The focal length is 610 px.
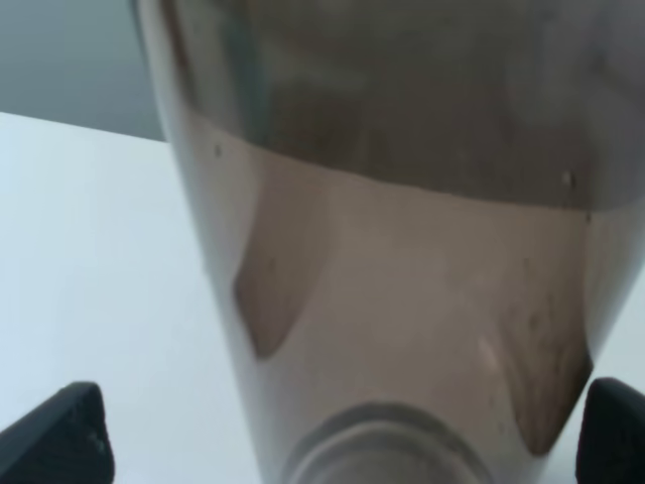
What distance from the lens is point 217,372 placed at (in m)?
0.22

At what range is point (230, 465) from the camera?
0.19 metres

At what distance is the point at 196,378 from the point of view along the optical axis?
21.6 centimetres

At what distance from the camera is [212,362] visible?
0.22 meters
